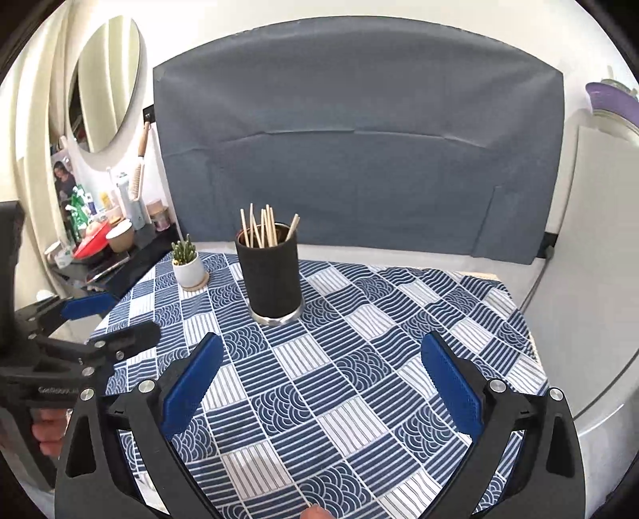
> Which has the larger distance to the camera, the surface at column 235, row 382 or the surface at column 516, row 213?
The surface at column 516, row 213.
> Camera distance of the surface at column 222, row 419?
29 cm.
> Say which is more distant from the camera: the surface at column 487, row 389 or the surface at column 502, row 218.
The surface at column 502, row 218.
